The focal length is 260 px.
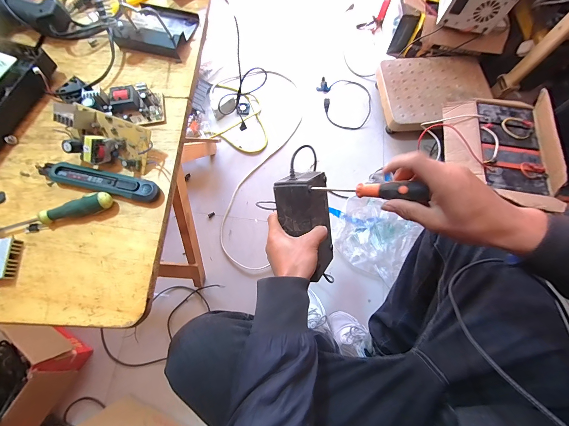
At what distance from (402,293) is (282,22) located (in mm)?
1405

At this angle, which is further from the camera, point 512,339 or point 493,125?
point 493,125

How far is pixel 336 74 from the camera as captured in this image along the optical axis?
1101 millimetres

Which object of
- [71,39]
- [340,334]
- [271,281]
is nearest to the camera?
[271,281]

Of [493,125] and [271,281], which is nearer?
[271,281]

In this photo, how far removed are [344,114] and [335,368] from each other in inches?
36.76

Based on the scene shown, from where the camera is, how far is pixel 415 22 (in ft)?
3.301

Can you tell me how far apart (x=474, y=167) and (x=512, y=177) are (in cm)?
10.4

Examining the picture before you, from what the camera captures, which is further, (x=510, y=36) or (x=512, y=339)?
(x=510, y=36)

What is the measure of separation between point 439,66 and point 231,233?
103.6cm

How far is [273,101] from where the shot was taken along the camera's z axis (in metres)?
1.057

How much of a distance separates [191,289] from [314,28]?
52.20 inches

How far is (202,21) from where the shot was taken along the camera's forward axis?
1.482 feet

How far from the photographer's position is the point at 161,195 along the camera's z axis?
35.1cm

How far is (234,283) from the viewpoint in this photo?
2.730 feet

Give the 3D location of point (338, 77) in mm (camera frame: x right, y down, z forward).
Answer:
(231, -579, 1096)

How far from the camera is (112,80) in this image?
1.332 feet

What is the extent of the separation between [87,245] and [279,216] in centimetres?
26.8

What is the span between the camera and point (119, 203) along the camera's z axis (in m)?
0.344

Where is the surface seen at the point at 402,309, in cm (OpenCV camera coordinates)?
(27.1, 22.3, 59.0)

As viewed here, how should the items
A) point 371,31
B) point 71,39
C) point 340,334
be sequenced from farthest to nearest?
point 371,31, point 340,334, point 71,39

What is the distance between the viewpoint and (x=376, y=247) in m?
0.857

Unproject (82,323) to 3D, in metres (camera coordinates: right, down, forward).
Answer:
(-0.233, 0.128, 0.297)
